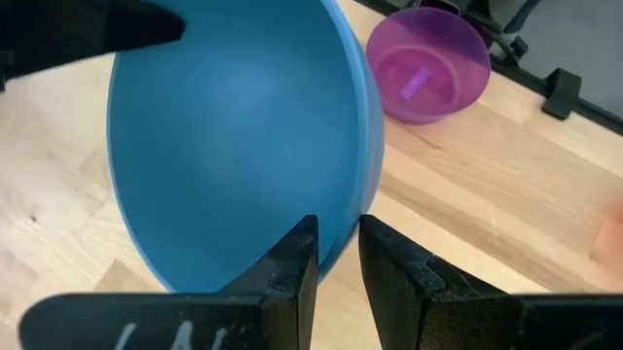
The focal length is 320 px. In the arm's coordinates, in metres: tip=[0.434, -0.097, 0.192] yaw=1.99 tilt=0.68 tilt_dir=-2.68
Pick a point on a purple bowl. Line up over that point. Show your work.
Purple bowl: at (427, 63)
Spot straight below the gripper: (343, 232)
Gap right in the image ≈ 0.107 m
Gap up in the image ≈ 0.211 m
Image right, in the arm's axes = (cos(yaw), sin(yaw)) = (cos(1.99), sin(1.99)) = (-0.407, 0.913)
Image up, in the arm's axes = (-sin(yaw), cos(yaw)) = (-0.913, -0.407)
Move = gap right × image right + gap up × image up = 0.107 × (-0.407, 0.913) + 0.211 × (-0.913, -0.407) = (-0.236, 0.012) m
Target = tip + move = (0.434, -0.097) + (-0.236, 0.012) = (0.198, -0.085) m
Distance to move = √((-0.236)² + 0.012²) = 0.236 m
Lined up already (within 0.02 m)? 0.236 ≥ 0.02, so no
